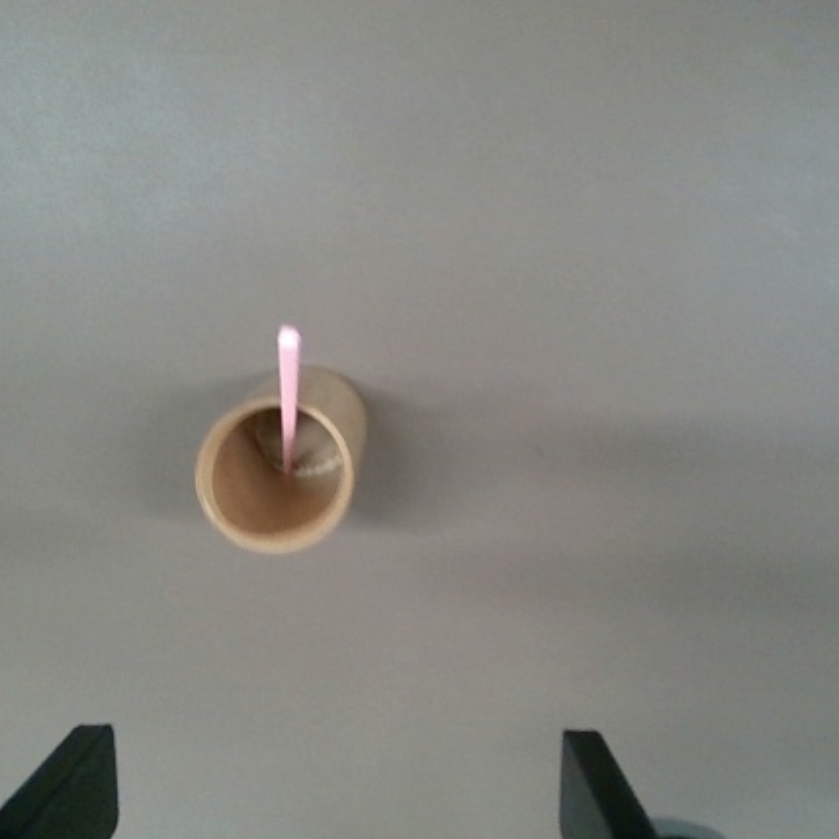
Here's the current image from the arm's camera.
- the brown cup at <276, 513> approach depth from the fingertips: 0.292 m
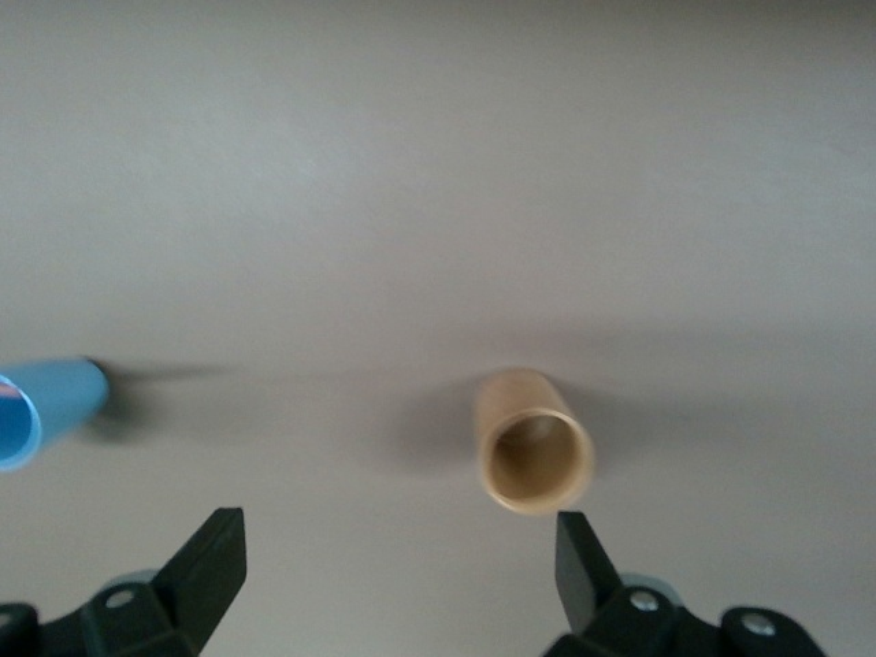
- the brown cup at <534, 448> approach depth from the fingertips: 0.325 m
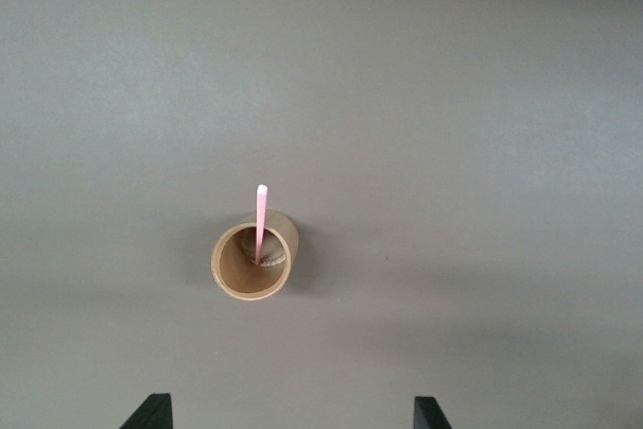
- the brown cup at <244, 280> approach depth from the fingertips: 0.320 m
